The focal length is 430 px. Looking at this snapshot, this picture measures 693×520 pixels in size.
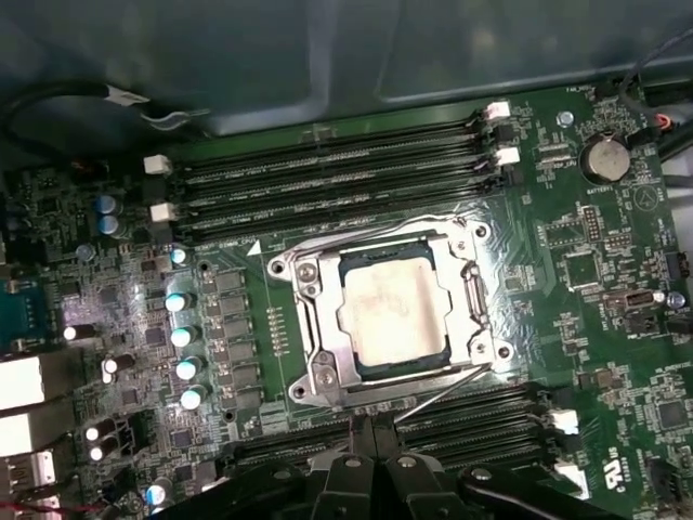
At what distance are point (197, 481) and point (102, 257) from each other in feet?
0.350

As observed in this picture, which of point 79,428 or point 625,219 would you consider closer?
point 79,428

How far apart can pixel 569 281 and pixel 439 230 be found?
0.068 m

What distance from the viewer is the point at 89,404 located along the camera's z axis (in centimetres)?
18.6

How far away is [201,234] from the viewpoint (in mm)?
189

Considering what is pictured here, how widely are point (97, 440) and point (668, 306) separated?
264mm

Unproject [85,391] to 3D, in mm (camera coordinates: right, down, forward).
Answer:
(-114, 55, 186)

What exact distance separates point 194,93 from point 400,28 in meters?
0.080

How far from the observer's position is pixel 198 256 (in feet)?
0.631

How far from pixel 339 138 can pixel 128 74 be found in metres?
0.088

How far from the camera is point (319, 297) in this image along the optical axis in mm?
189

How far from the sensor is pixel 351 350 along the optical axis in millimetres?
187

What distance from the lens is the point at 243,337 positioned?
0.189 m

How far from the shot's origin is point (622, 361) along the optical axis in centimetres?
20.1

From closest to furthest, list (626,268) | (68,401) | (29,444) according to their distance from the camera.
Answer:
1. (29,444)
2. (68,401)
3. (626,268)

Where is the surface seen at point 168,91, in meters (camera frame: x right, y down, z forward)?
(-0.066, -0.065, 0.158)

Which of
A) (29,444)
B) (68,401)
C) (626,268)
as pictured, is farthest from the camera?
(626,268)

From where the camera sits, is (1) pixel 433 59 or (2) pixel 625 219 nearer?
(1) pixel 433 59

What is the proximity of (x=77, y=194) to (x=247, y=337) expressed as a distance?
0.329 ft

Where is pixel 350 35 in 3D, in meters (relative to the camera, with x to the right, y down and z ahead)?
(0.002, -0.076, 0.141)

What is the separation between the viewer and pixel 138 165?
0.635 ft

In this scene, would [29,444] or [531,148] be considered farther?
[531,148]

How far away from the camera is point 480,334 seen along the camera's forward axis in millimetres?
192
